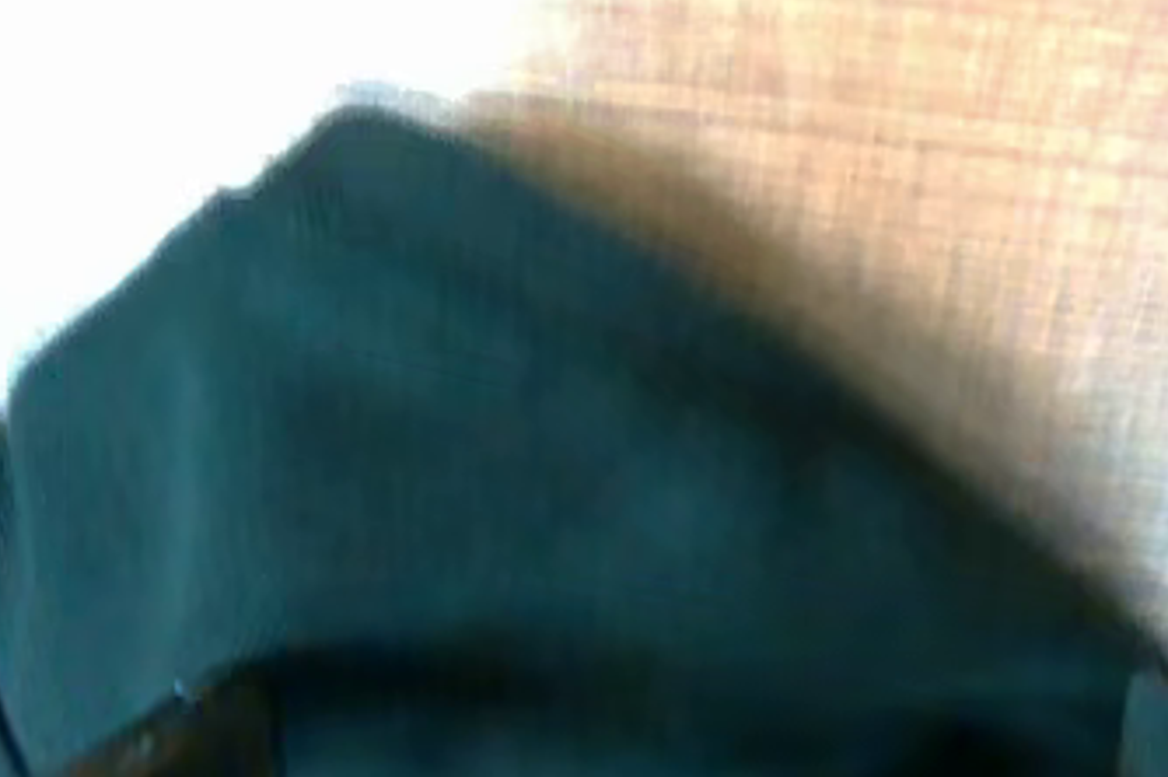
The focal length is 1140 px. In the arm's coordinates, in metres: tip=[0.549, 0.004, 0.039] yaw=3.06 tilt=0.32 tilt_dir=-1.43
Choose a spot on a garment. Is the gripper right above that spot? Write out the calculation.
Garment: pixel (701, 680)
Where the gripper would land: (740, 605)
Offset right in the picture ≈ -0.004 m
Offset up in the picture ≈ -0.009 m
Picture right, in the arm's axes = (cos(yaw), sin(yaw)) = (cos(3.06), sin(3.06)) = (-0.997, 0.082)
Picture up, in the arm's axes = (-sin(yaw), cos(yaw)) = (-0.082, -0.997)
Move = offset right * picture right + offset up * picture up = -0.004 * (-0.997, 0.082) + (-0.009) * (-0.082, -0.997) = (0.005, 0.009) m
Target = tip + move = (0.549, 0.004) + (0.005, 0.009) = (0.554, 0.013) m
Distance to move = sqrt(0.005^2 + 0.009^2) = 0.010 m
Lined up (within 0.02 m)? 0.010 < 0.02, so yes
